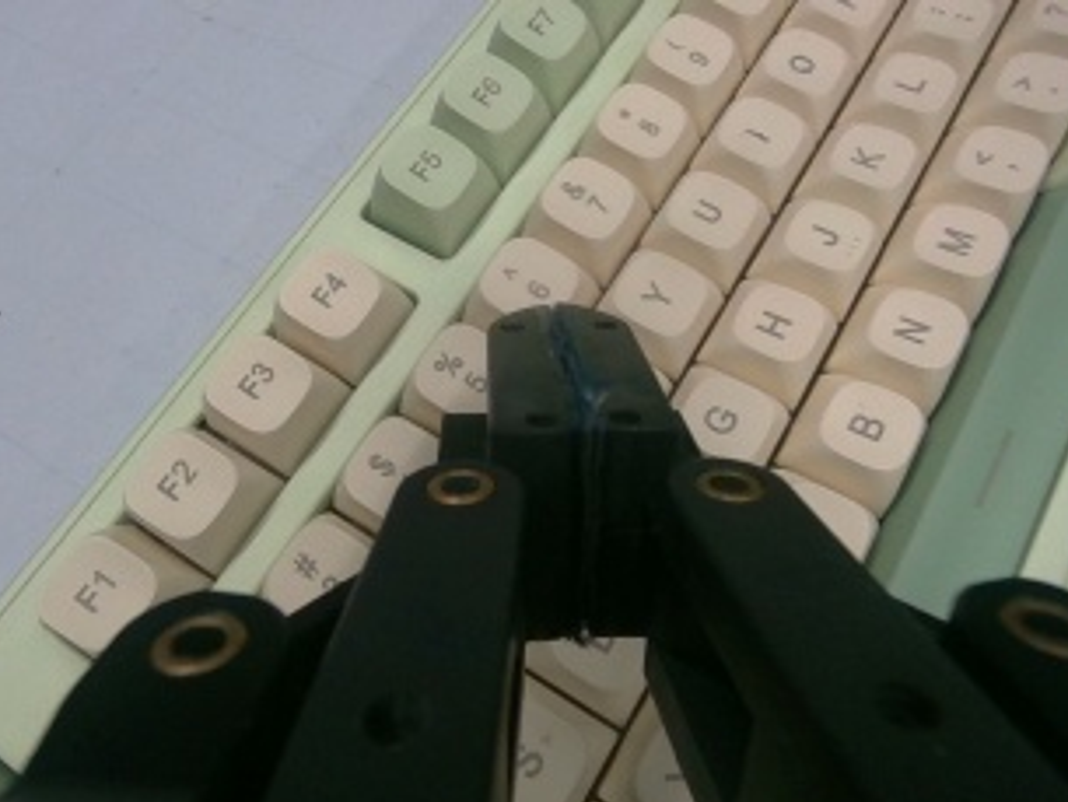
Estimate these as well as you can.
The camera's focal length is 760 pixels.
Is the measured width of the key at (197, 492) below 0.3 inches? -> No.
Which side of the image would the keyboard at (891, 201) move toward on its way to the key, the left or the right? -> left
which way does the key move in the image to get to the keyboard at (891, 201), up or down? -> up
